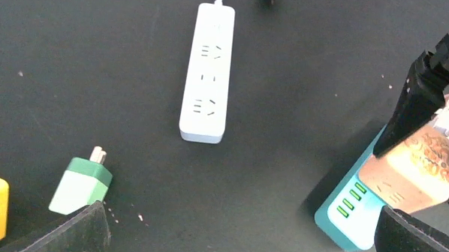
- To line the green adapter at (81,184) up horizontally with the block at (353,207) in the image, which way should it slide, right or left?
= right
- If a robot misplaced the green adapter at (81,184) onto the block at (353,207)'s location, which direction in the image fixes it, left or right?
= left
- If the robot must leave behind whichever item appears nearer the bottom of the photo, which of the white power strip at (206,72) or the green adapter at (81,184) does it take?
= the white power strip
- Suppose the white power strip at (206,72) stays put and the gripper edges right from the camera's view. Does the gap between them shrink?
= no
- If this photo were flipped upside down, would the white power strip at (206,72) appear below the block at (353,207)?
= yes
